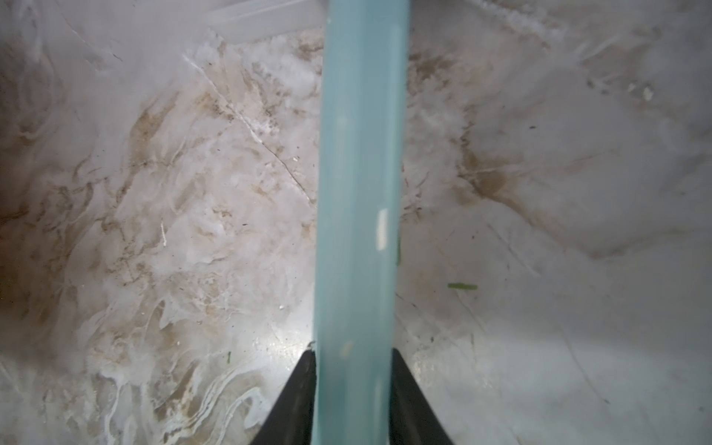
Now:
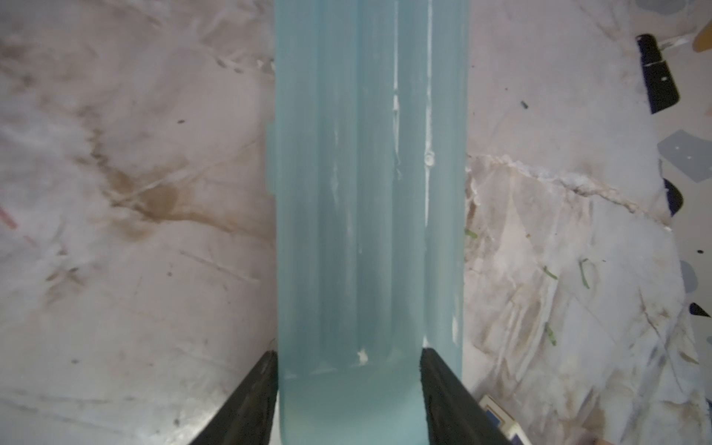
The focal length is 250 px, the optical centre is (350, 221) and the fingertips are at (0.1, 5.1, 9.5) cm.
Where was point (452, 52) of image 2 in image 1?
out of view
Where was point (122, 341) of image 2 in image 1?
[425, 266]
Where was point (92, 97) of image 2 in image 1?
[478, 99]
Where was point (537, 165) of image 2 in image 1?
out of view
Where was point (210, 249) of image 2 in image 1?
[510, 232]
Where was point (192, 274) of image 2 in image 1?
[488, 245]
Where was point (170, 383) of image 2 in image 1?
[439, 310]
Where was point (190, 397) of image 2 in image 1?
[447, 328]
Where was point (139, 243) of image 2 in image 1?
[463, 207]
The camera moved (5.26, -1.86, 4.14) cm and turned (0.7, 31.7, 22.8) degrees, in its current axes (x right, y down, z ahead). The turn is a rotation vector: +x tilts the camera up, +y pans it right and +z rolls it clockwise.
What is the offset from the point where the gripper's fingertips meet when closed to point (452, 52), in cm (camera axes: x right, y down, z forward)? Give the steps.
Match in image 1: out of view, so can't triangulate
Estimated depth ≈ 11.5 cm
Right of the camera ≈ 4.7 cm
Down from the camera ≈ -7.3 cm
From the fingertips = (right, down, depth) - fingertips = (4.7, -7.3, 11.5) - (0.1, 5.1, 9.5) = (4.6, -12.4, 2.0) cm
Between the fingers? no
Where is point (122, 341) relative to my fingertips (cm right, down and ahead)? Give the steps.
Match in image 1: (425, 266)
Lens distortion: small
Without the rotation = (425, 266) rotated by (-0.7, -31.7, -22.8) degrees = (299, 264)
Disparity in x = 299 - 122 = 177 px
Pixels from centre = 299 - 350 = -51 px
Depth = (focal length * move right - pixels from centre * move ahead) / disparity = (250 * 5.26 - (-51) * 4.14) / 177 = (1315 - (-211.14)) / 177 = 1526.14 / 177 = 8.6 cm
Right of the camera ≈ -7.9 cm
Down from the camera ≈ 3.9 cm
From the fingertips = (right, down, depth) - fingertips = (-7.9, 3.9, 8.6) - (0.1, 5.1, 9.5) = (-8.0, -1.2, -0.9) cm
Between the fingers? no
